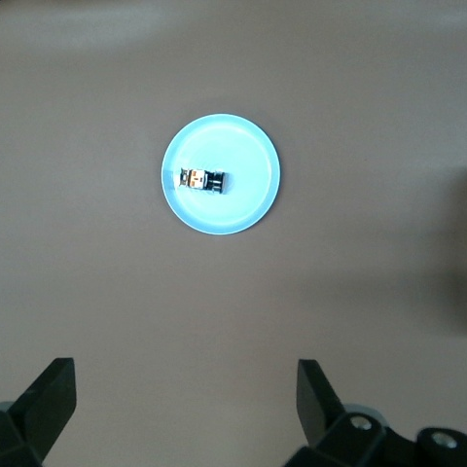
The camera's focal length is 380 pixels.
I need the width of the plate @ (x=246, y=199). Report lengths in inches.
7.3in
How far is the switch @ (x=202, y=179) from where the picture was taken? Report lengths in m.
0.577m
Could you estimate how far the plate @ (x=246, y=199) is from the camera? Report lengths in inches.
23.3in
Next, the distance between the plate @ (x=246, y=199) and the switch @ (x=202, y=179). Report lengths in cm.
7.6cm
